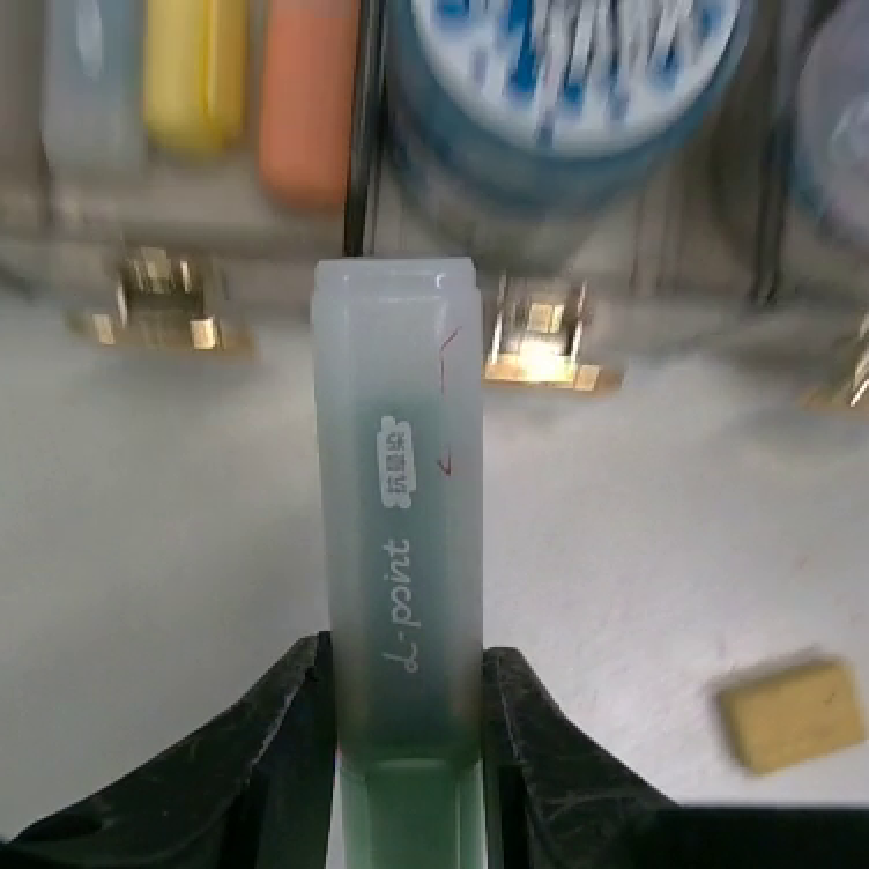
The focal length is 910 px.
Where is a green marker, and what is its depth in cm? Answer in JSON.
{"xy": [398, 324], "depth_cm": 12.4}
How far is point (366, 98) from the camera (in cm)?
18.0
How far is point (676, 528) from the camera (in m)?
0.248
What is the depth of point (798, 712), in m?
0.240
